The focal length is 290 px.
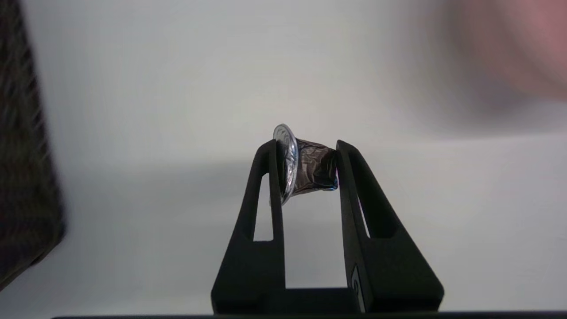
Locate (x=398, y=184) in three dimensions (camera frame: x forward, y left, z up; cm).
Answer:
(20.5, -7.9, -1.5)

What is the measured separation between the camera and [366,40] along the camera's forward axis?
0.201 m

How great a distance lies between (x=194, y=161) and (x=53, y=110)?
4.04 inches

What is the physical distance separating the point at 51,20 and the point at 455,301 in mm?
351

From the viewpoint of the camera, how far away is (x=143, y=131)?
20.1 centimetres

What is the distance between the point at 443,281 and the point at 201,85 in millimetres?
224

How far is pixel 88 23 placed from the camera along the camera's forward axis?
0.649ft

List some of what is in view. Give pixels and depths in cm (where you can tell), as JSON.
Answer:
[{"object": "capsule", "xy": [310, 170]}, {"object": "wicker basket", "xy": [22, 177], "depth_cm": 16.5}, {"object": "white counter", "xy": [133, 89], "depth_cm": 20.0}]

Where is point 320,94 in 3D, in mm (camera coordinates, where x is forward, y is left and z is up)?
(202, -23, 49)

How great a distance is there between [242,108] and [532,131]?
0.209 meters

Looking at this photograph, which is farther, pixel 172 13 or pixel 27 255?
pixel 172 13

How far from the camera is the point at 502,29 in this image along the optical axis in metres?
0.199

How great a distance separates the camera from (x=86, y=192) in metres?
0.201

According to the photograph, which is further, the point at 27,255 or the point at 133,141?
the point at 133,141

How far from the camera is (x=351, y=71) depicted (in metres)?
0.201

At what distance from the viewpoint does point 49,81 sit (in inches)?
7.73

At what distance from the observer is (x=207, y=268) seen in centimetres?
20.5
